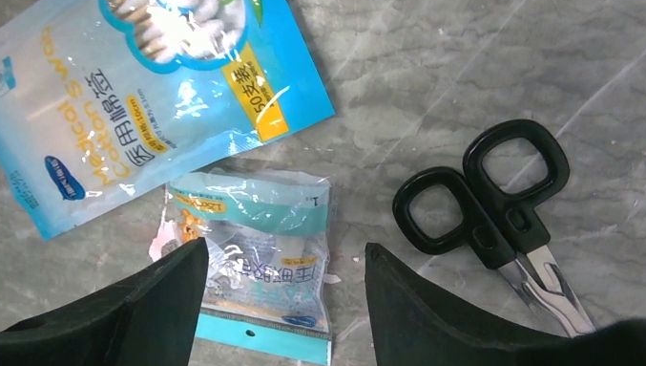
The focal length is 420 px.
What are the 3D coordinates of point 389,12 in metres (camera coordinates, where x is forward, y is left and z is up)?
(0.148, -0.023, 0.059)

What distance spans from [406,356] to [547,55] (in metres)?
0.112

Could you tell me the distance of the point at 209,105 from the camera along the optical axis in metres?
0.156

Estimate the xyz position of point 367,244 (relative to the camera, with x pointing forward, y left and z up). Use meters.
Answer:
(0.162, -0.017, -0.024)

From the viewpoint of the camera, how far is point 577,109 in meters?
0.146

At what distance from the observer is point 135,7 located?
148 millimetres

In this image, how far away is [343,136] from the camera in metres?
0.165

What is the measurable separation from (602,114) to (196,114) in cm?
14.4

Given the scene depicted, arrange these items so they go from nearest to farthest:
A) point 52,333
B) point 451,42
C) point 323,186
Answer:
point 52,333
point 451,42
point 323,186

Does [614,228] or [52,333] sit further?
[614,228]

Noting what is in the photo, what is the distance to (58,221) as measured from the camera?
201 mm

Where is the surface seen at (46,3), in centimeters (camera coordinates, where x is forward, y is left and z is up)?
(16.1, 11.1, 7.2)

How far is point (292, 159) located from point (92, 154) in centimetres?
9.0

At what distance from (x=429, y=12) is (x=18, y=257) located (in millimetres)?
244

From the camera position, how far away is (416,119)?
0.157 metres

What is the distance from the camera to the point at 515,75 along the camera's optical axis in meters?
0.146

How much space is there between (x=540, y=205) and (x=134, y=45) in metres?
0.163

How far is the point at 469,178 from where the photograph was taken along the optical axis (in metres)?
0.155

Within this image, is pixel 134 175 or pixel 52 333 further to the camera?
pixel 134 175

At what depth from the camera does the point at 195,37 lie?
0.485 ft

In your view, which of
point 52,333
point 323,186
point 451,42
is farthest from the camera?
point 323,186

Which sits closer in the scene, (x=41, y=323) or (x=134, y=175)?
(x=41, y=323)

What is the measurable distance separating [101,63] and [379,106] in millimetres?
110
